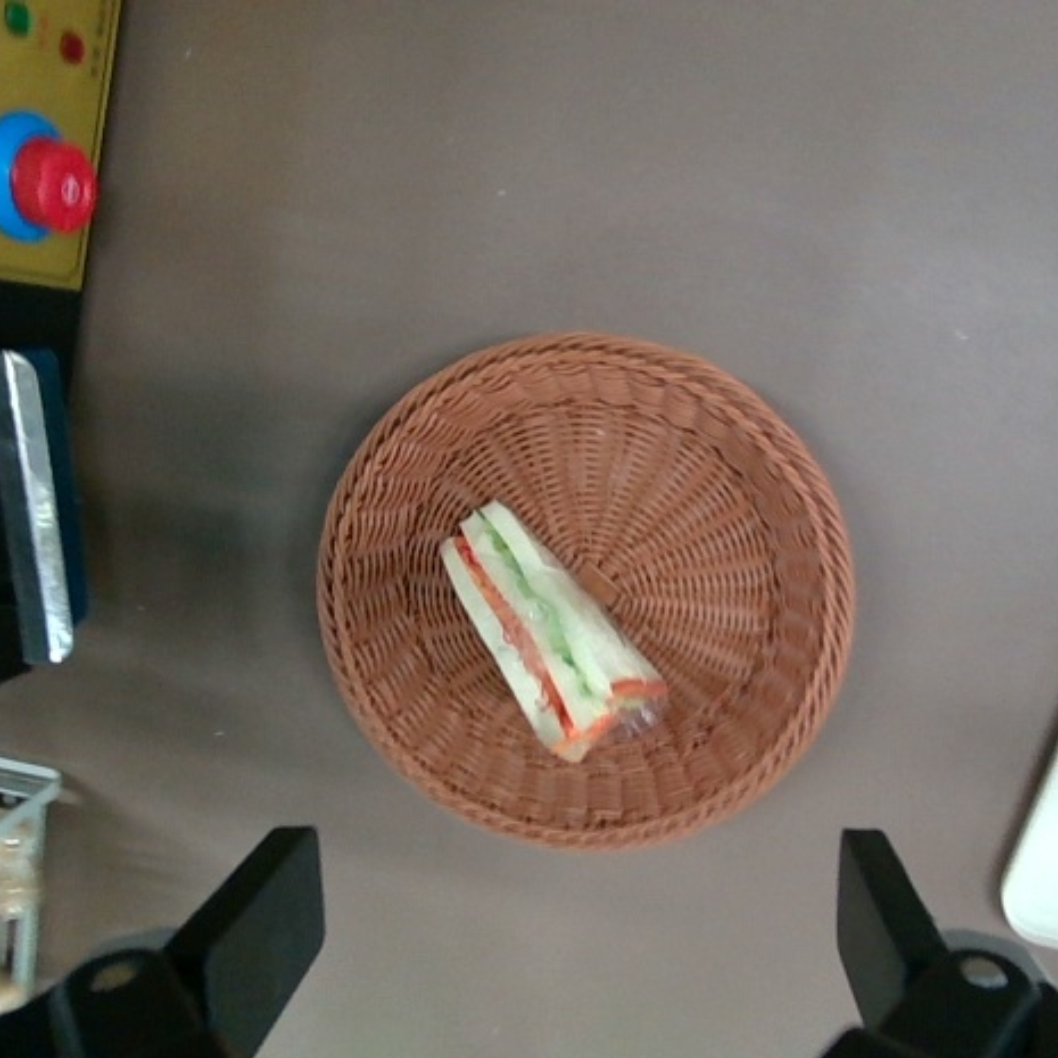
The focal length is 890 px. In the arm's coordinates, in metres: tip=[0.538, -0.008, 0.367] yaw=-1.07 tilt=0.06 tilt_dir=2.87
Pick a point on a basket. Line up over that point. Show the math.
Basket: pixel (763, 488)
Where the gripper would land: (652, 521)
Gap right in the image ≈ 0.062 m
Gap up in the image ≈ 0.020 m
Image right, in the arm's axes = (cos(yaw), sin(yaw)) = (cos(-1.07), sin(-1.07)) = (0.480, -0.877)
Image up, in the arm's axes = (-sin(yaw), cos(yaw)) = (0.877, 0.480)
Move = gap right * image right + gap up * image up = 0.062 * (0.480, -0.877) + 0.020 * (0.877, 0.480) = (0.047, -0.045) m
Target = tip + move = (0.538, -0.008) + (0.047, -0.045) = (0.585, -0.053) m
Distance to move = sqrt(0.047^2 + (-0.045)^2) = 0.065 m
Already lined up (within 0.02 m)? 0.065 >= 0.02, so no
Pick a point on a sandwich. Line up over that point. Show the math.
Sandwich: pixel (549, 626)
Where the gripper would land: (652, 521)
Gap right in the image ≈ -0.050 m
Gap up in the image ≈ -0.041 m
Image right, in the arm's axes = (cos(yaw), sin(yaw)) = (cos(-1.07), sin(-1.07)) = (0.480, -0.877)
Image up, in the arm's axes = (-sin(yaw), cos(yaw)) = (0.877, 0.480)
Move = gap right * image right + gap up * image up = -0.050 * (0.480, -0.877) + (-0.041) * (0.877, 0.480) = (-0.060, 0.024) m
Target = tip + move = (0.538, -0.008) + (-0.060, 0.024) = (0.478, 0.016) m
Distance to move = sqrt((-0.060)^2 + 0.024^2) = 0.065 m
Already lined up (within 0.02 m)? 0.065 >= 0.02, so no
